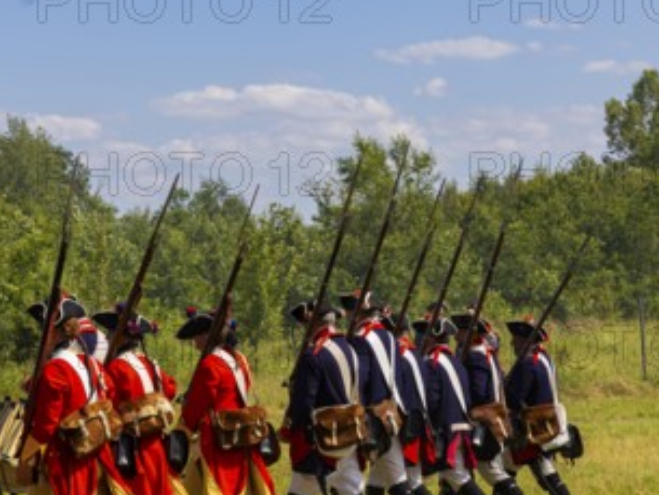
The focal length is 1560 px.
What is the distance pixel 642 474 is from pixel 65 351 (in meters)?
8.02

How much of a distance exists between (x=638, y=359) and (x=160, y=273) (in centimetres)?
2326

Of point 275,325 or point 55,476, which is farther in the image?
point 275,325

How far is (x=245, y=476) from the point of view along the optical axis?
33.9 feet

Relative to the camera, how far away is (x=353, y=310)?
435 inches

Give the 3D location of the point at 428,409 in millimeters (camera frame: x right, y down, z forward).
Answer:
(753, 1231, 11934)

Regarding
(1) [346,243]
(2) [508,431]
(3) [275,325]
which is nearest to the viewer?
(2) [508,431]

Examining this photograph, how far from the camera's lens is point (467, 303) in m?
36.6

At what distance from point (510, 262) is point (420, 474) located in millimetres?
27758

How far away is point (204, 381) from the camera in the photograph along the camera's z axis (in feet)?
33.8

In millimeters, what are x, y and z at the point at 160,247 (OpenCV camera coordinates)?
(-5661, 1, 52279)

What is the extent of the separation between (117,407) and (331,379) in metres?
1.54

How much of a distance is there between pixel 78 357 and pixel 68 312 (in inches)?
11.6

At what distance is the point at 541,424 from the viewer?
1261 cm

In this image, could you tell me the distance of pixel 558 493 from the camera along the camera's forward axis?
12.7 m

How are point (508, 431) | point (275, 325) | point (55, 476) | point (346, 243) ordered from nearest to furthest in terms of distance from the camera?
point (55, 476) → point (508, 431) → point (275, 325) → point (346, 243)

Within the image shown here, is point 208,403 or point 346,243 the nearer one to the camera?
point 208,403

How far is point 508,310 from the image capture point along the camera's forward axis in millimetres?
35773

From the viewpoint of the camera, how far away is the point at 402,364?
11.6 meters

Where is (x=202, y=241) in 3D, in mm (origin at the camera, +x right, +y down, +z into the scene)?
(-4344, -220, 53096)

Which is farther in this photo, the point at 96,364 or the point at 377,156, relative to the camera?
the point at 377,156

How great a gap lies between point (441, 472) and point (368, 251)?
2472 centimetres

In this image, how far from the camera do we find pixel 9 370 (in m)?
26.4
